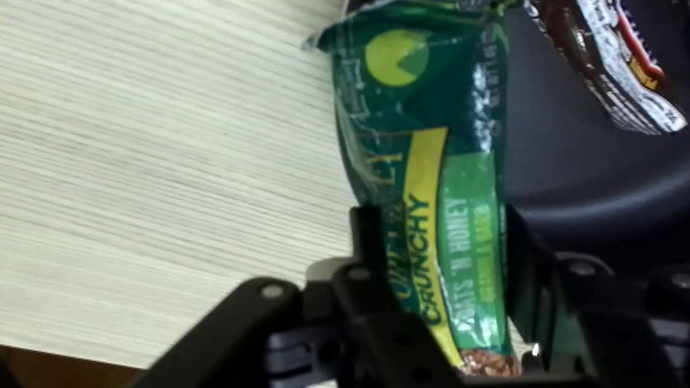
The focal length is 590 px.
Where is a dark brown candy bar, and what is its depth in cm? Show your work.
Position in the image: (575, 6)
Opposite edges: (566, 59), (632, 22)
Apparent size = sqrt((632 - 566)^2 + (59 - 22)^2) = 76 px
Physical size ≈ 3.4 cm
Depth = focal length * physical size / apparent size = 590 * 3.4 / 76 = 26.4 cm
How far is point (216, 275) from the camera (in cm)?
35.1
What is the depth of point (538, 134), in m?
0.318
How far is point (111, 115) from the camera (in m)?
0.285
